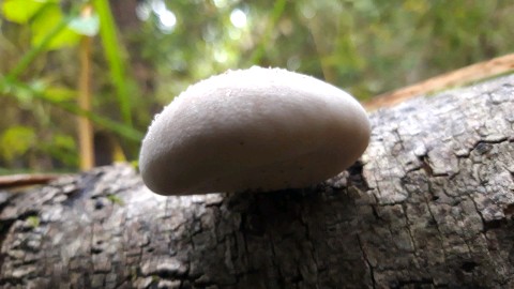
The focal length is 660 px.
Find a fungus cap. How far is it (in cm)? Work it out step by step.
Location: (253, 135)
Edges: (141, 150), (366, 118)
Span in the image = sqrt((366 - 141)^2 + (150 - 118)^2) = 227 px
Actual span: about 4.8 cm
Depth = focal length * actual span / span in the image = 660 * 4.8 / 227 = 14.0 cm
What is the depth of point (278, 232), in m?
0.156
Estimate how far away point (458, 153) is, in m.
0.154
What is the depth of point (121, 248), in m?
0.165
